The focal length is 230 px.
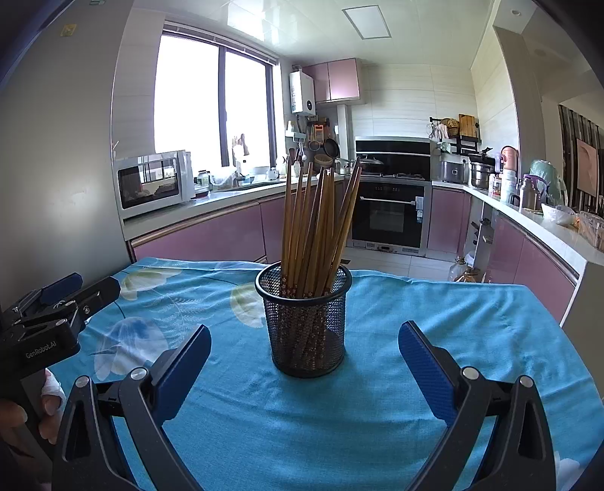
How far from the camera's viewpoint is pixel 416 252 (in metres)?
2.204

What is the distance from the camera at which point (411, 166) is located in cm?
222.3

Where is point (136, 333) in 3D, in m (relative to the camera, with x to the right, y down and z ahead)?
(-0.251, 0.108, 0.271)

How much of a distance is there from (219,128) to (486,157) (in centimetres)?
220.8

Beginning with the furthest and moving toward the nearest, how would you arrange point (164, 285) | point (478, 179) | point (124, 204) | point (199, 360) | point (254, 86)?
point (254, 86)
point (478, 179)
point (124, 204)
point (164, 285)
point (199, 360)

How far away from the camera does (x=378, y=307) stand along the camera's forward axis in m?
0.317

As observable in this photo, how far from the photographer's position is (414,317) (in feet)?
0.939

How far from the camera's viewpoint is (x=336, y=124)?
2.547 m

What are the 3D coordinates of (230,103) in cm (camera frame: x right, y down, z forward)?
(-64.7, -140.8, 164.4)

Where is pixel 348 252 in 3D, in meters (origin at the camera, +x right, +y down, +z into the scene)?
(0.486, -0.102, 2.422)

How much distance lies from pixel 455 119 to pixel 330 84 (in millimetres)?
1516

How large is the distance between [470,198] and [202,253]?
201.3 centimetres

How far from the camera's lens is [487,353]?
0.196 meters

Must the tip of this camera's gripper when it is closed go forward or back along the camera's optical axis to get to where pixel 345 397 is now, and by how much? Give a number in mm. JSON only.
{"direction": "forward", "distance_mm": 58}

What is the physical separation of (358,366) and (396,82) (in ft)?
10.042

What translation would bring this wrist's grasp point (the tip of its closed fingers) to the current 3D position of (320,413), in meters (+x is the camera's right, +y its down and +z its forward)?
(0.014, 0.098, 0.045)

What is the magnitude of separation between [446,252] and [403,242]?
0.477 m

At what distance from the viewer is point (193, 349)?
90 mm

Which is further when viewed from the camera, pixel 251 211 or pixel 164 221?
pixel 251 211

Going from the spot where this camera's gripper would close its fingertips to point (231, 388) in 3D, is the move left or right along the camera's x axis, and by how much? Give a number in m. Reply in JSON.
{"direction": "left", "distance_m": 0.074}

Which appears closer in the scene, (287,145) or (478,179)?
(478,179)

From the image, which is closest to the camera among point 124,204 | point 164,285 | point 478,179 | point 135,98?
point 164,285

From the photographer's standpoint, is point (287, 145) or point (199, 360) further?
point (287, 145)

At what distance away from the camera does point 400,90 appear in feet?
6.624

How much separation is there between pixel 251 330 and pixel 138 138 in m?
1.356

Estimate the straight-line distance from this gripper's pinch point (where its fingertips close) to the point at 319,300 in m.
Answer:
0.050

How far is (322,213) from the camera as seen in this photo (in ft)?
0.812
